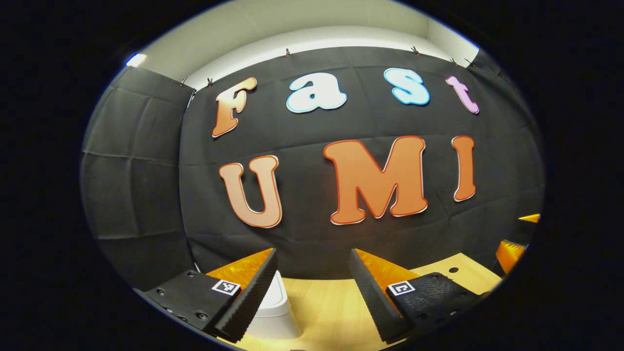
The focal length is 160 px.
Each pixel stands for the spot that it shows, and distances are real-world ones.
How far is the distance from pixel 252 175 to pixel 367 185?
0.48 metres

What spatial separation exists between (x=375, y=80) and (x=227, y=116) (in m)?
0.76

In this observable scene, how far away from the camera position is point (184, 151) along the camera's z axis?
2.098 ft

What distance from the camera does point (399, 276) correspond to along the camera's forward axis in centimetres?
7.7

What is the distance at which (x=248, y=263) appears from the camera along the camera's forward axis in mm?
105

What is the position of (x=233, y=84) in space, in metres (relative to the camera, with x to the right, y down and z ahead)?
(-0.454, -0.620, 0.667)

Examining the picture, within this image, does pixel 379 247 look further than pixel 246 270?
Yes

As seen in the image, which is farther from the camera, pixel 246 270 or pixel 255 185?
pixel 255 185

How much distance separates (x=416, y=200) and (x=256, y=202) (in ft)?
2.21

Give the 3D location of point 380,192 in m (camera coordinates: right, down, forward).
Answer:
(0.257, 0.059, 0.542)

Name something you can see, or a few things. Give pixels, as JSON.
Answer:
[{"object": "white bin", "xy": [276, 311]}]

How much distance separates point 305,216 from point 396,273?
548 mm

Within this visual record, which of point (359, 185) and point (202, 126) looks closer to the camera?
point (359, 185)

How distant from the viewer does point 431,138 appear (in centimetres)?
47.2

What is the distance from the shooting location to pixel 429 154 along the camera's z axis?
48.1 cm

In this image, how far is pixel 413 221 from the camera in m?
0.53

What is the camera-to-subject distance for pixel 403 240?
54.5 cm

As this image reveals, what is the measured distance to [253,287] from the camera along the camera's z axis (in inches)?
2.81
